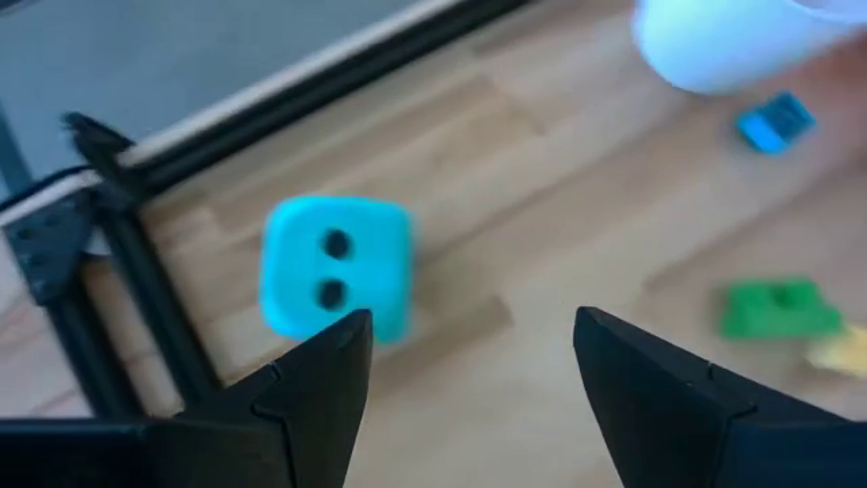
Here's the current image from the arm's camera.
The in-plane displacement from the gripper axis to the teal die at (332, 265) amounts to 68 mm left and 35 mm down.
